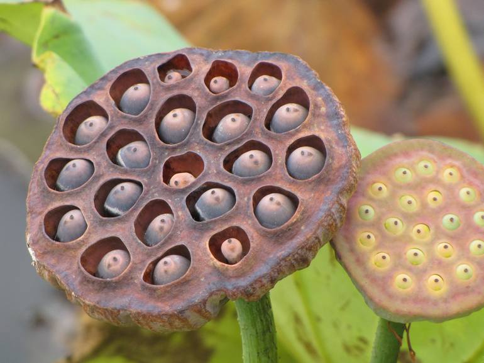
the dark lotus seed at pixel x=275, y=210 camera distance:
13 in
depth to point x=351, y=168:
13 in
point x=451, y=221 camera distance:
14 in
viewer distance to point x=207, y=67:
15 in
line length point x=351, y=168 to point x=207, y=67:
3 in
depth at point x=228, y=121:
14 in
